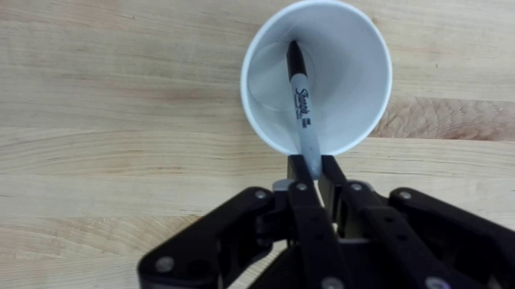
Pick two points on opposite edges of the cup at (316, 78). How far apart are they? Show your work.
True span ≈ 8.5 cm
Opposite edges: (267, 143), (365, 15)
Apparent span = √((365 − 267)² + (143 − 15)²) = 161 px
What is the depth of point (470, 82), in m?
0.299
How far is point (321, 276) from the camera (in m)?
0.072
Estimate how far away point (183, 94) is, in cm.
25.9
